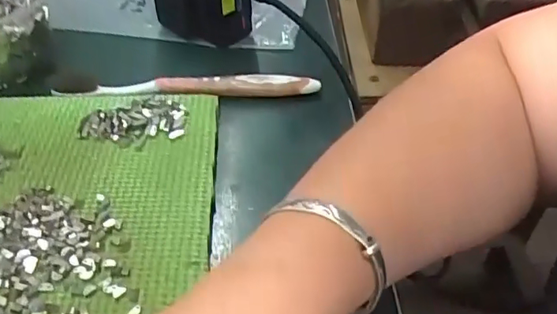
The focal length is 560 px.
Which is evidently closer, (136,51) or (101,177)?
(101,177)

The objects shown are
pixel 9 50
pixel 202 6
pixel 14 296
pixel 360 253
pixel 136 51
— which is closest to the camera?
pixel 360 253

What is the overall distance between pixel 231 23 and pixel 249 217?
0.612 ft

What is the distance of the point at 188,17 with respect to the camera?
439 millimetres

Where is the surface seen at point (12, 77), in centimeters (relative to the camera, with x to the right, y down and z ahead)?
(-19.1, -5.7, 40.2)

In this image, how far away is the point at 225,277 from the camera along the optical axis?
0.197m

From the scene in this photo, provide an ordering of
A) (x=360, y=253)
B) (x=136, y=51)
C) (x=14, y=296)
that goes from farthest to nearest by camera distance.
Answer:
(x=136, y=51)
(x=14, y=296)
(x=360, y=253)

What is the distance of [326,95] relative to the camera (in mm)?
403

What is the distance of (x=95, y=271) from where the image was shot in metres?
0.274

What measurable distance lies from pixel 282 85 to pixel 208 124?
2.63 inches

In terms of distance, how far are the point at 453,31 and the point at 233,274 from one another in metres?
0.296

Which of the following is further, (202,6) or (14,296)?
(202,6)

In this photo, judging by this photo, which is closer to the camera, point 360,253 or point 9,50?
point 360,253

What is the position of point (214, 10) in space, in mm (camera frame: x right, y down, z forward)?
(-49, -111, 426)

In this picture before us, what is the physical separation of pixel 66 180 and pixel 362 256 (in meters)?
0.194

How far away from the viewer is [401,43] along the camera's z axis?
0.418 m

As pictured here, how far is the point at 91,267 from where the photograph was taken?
27.5cm

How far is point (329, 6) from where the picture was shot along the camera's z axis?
54.2 centimetres

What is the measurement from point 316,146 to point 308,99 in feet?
0.148

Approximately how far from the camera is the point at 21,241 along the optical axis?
0.286m

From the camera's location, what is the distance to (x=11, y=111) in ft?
1.225

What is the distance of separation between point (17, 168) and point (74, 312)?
0.383 ft

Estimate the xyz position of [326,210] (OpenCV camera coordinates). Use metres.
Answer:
(0.018, 0.020, 0.210)
